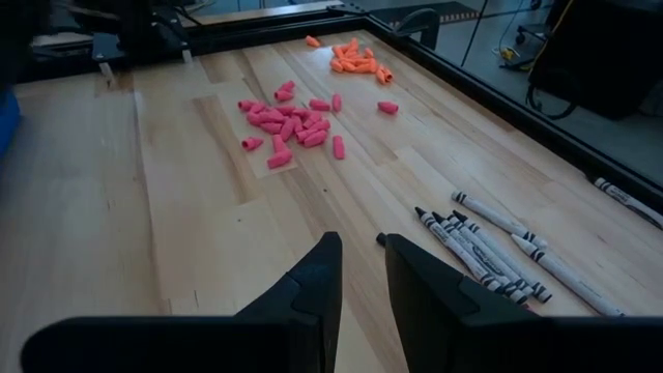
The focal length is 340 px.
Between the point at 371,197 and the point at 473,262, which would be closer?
the point at 473,262

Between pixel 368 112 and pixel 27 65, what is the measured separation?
0.446m

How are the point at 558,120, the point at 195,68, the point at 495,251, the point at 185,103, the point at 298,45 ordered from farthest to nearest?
the point at 558,120 > the point at 298,45 > the point at 195,68 > the point at 185,103 > the point at 495,251

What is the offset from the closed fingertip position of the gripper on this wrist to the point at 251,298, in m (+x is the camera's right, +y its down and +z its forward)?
(-0.067, 0.055, 0.116)

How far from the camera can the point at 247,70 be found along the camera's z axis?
0.476 m

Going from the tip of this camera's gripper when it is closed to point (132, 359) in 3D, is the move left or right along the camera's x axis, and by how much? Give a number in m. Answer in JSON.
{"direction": "left", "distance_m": 0.032}

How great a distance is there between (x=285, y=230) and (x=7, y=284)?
191mm

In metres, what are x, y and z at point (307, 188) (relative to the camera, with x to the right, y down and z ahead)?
(-0.025, -0.001, 0.305)

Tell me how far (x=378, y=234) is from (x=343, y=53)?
0.345 metres

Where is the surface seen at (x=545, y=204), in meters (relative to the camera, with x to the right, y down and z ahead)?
(0.184, 0.014, 0.295)

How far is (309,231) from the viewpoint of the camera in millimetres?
269

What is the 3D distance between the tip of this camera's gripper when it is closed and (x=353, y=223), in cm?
16.7

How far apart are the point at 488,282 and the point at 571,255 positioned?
0.080m

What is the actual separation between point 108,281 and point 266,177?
14.5cm

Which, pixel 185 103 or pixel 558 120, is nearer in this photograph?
pixel 185 103

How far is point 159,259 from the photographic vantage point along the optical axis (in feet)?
0.807

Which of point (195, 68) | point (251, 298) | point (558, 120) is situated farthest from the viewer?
point (558, 120)

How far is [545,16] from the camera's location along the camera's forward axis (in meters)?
2.994

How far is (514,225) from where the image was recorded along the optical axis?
268 millimetres

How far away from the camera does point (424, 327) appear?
7.8 centimetres

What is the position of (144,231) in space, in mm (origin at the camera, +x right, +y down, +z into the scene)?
(-150, 34, 265)

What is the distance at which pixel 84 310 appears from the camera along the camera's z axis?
0.713 ft

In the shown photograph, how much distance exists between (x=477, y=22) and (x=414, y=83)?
3.153 metres

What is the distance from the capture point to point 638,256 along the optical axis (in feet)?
0.842

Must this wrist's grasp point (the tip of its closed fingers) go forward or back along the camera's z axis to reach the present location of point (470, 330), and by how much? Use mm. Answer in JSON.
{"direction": "back", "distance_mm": 52}

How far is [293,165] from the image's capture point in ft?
1.075

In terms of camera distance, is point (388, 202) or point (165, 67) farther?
point (165, 67)
